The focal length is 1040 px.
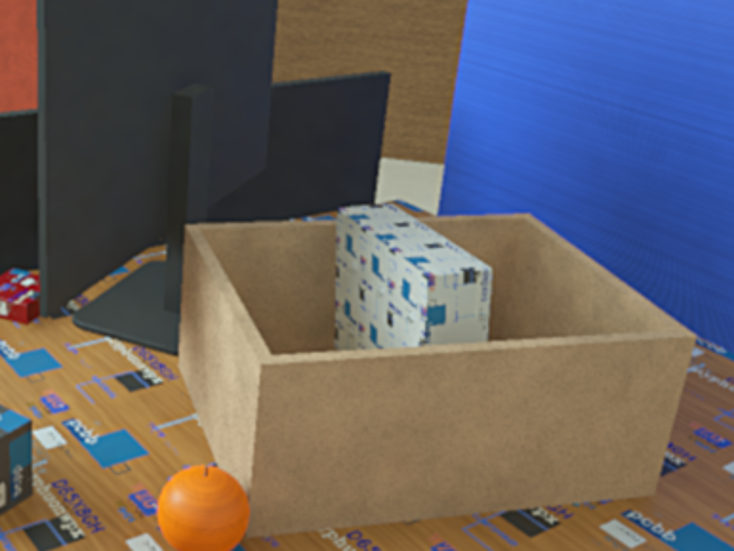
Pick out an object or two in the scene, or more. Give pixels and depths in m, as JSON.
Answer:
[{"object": "monitor", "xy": [147, 113], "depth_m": 1.096}, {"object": "box", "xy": [405, 285], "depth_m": 0.949}]

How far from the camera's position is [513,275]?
123.8 centimetres

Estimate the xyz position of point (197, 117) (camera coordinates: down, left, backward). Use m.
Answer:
(-0.179, 0.191, -1.157)

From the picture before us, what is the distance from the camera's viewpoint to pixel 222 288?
0.946 meters

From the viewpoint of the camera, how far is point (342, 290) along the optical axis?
1.108 m

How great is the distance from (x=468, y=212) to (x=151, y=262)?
0.616m

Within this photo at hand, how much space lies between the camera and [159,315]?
123.3 centimetres

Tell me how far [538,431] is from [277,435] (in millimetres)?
243

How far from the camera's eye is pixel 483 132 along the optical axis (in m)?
1.721

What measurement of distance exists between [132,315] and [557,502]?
53.0cm

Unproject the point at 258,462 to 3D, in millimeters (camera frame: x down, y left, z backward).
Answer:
(155, 91, -865)

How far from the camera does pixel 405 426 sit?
903 millimetres

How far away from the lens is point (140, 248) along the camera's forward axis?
1151 mm

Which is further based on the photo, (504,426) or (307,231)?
(307,231)

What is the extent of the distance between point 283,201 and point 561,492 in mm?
803

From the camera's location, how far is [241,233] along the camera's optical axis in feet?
3.581
